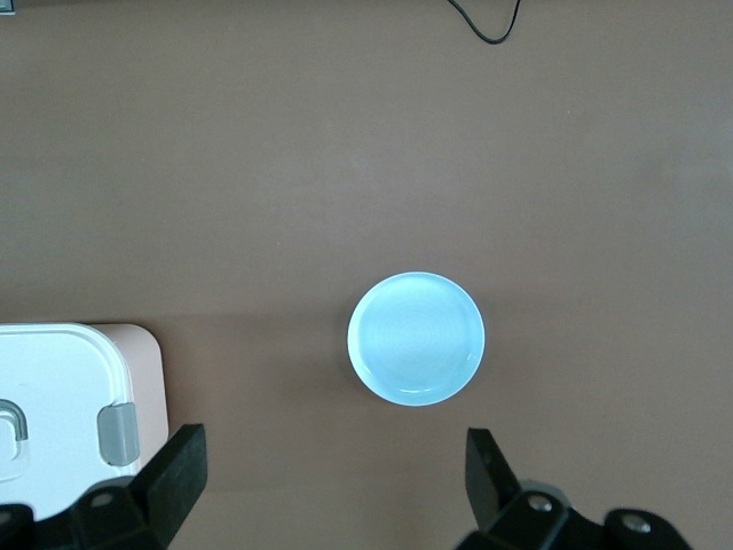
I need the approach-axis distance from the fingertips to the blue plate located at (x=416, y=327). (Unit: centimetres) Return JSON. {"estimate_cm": 43.9}
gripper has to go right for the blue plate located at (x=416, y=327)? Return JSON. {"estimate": true}
